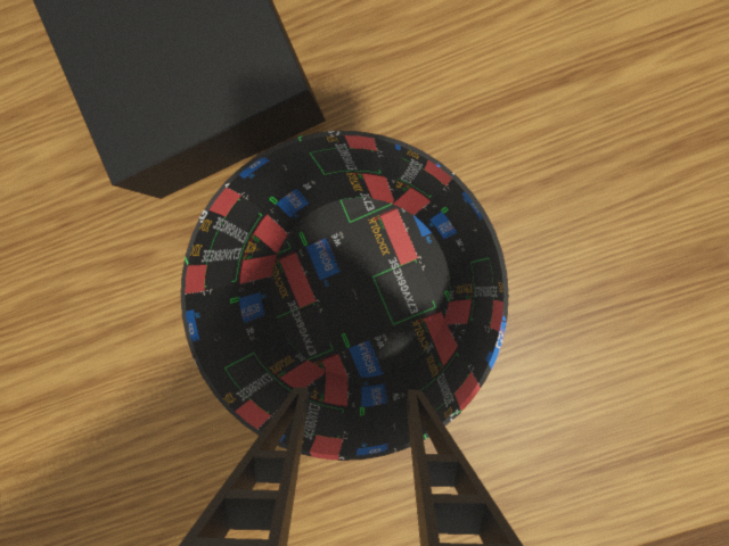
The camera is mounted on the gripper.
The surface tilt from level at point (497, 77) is 0 deg.
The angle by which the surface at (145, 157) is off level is 0 deg.
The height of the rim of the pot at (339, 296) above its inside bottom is 80 millimeters.
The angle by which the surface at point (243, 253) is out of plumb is 11 deg.
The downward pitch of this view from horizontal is 85 deg.
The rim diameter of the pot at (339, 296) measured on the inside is 129 millimeters.
